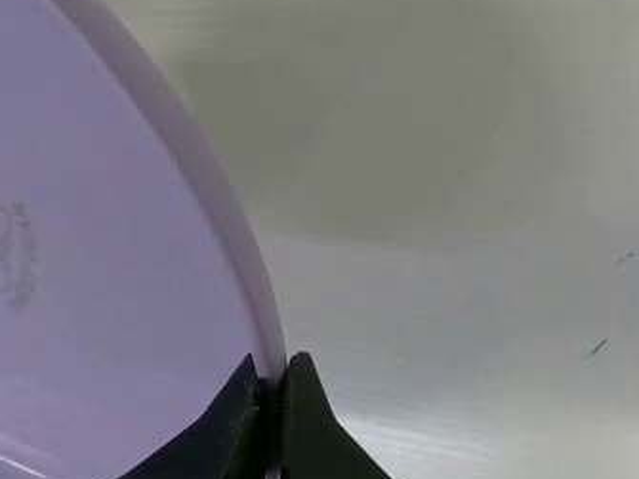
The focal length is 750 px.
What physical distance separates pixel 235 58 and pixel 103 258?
0.587ft

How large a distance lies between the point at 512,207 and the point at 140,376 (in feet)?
0.560

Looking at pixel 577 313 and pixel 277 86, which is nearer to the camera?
pixel 577 313

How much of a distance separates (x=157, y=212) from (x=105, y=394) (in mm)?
59

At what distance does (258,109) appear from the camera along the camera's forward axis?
0.326 m

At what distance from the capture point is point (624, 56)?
0.272m

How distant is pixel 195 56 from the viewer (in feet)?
1.093

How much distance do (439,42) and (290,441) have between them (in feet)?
0.754

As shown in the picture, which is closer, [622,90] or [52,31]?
[52,31]

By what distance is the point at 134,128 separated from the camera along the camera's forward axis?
5.87 inches

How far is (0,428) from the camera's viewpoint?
0.212m

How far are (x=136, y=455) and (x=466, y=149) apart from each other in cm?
17.4

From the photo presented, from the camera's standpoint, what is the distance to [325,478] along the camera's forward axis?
0.273 feet

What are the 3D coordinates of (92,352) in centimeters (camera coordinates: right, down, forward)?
(-5.6, 2.8, 18.3)

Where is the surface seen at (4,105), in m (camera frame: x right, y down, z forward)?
(-0.067, -0.028, 0.159)

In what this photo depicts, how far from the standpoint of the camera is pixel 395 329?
0.318 m

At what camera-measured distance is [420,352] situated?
1.035 ft

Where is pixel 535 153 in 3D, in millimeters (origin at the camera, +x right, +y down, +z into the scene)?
(82, -32, 288)

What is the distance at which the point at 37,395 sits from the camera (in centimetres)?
20.0

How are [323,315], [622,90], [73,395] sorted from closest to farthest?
[73,395] → [622,90] → [323,315]

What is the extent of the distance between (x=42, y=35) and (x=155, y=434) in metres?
0.098

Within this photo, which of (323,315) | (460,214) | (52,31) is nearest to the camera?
(52,31)

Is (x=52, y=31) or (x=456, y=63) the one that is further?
(x=456, y=63)
